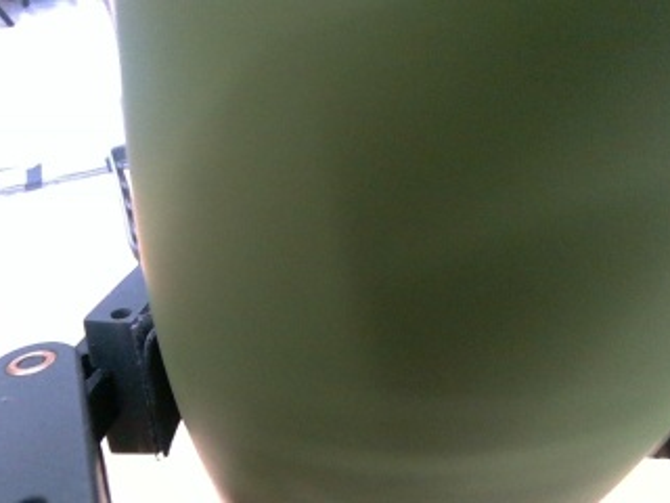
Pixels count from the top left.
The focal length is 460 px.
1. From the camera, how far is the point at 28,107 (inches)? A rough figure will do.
The point at 28,107 sits about 72 in away.
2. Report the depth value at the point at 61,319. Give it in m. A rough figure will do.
Close to 0.29 m.
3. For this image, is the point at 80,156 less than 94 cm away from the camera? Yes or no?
no
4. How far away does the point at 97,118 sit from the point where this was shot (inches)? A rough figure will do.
It's 70 in away.
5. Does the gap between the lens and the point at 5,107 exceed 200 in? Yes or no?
no
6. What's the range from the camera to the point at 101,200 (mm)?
Approximately 378 mm.
